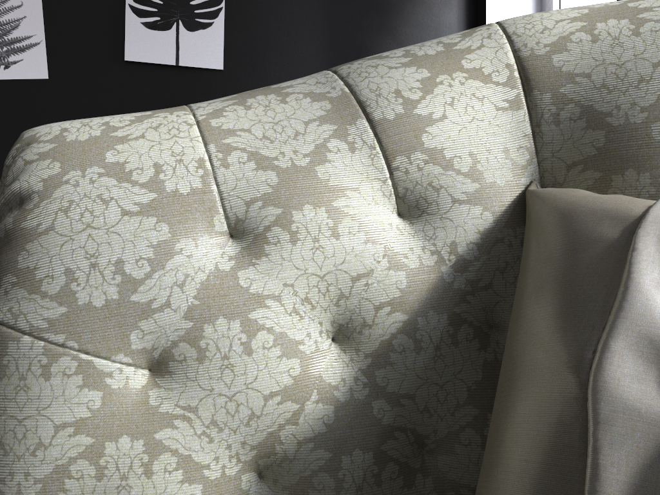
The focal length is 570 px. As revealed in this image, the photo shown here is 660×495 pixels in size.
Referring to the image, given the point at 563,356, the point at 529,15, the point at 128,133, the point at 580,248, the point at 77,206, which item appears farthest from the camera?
the point at 529,15

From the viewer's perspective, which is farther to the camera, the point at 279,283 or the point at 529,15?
the point at 529,15

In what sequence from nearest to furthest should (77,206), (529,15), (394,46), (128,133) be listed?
(77,206), (128,133), (529,15), (394,46)

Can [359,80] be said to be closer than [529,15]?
Yes

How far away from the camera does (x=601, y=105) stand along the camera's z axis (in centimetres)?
71

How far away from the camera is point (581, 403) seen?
1.45ft

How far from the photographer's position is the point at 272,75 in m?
2.54

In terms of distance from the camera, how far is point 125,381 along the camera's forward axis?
62cm

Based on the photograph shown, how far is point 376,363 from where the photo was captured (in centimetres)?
68

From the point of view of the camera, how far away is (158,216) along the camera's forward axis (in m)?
0.65

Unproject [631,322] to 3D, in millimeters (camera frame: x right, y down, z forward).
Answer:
(238, 50, 451)

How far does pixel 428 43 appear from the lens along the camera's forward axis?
0.85 meters

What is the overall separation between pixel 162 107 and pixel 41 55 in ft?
1.63

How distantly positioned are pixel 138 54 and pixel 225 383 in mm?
2111

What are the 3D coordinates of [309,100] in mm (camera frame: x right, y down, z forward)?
(-28, -217, 780)

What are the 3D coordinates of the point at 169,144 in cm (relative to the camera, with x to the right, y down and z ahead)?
(-20, -14, 70)

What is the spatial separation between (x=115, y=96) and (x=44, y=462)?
2.07m

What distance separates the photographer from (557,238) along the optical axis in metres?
0.59

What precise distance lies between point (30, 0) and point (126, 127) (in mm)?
2003

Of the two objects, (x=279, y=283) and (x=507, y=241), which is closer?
(x=279, y=283)

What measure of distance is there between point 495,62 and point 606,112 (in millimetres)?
162

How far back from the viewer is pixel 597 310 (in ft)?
1.59

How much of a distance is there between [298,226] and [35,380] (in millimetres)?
329
